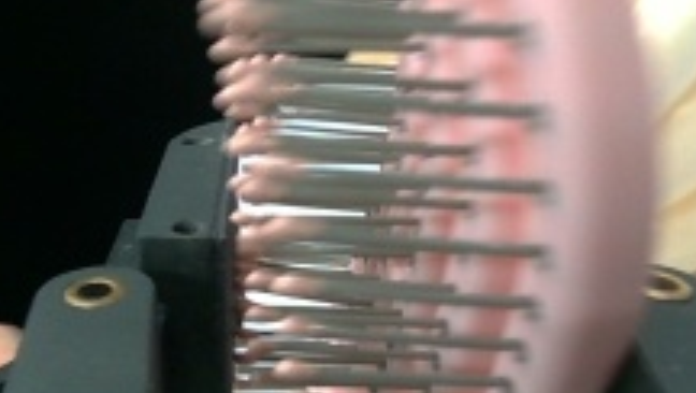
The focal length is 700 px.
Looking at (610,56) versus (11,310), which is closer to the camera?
(610,56)

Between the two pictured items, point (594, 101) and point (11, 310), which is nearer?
point (594, 101)

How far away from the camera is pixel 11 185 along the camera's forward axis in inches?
43.54

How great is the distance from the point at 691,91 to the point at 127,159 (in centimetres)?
111.8

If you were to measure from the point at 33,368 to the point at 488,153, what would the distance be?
0.150ft

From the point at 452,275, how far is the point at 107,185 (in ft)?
3.97

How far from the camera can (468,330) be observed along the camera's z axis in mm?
71

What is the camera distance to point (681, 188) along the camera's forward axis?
23.3 centimetres

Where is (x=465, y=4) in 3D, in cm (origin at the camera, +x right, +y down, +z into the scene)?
(1.0, -1.7, 6.4)

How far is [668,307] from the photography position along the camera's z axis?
0.07m

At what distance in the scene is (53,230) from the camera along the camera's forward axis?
1.15 meters

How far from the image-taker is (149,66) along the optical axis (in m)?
1.24

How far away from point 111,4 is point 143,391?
1.25 metres

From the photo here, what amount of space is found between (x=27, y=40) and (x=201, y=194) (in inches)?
45.99

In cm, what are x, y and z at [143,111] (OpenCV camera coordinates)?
(-37.0, -15.4, 123.4)

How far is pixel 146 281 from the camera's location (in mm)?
74

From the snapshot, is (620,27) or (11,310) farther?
(11,310)

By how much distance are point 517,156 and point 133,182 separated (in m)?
1.24

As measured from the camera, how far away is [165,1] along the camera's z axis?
1252 mm

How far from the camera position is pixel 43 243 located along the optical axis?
1.14 meters

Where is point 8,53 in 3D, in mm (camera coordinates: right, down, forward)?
(-552, -233, 1089)
